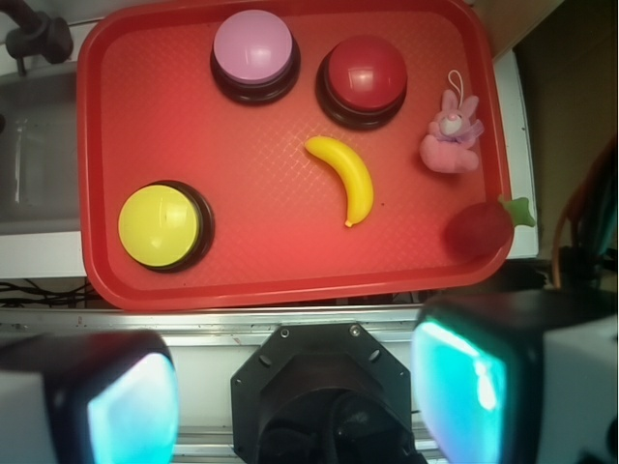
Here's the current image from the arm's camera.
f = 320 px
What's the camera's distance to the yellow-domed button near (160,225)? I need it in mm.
268 millimeters.
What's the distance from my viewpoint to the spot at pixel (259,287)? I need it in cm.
29.5 centimeters.
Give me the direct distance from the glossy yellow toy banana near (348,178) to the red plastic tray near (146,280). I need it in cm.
21.1 centimeters.
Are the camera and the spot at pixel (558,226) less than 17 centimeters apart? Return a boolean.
False
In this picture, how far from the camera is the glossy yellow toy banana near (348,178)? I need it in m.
0.284 meters.
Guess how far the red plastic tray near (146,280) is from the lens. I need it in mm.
299 millimeters.
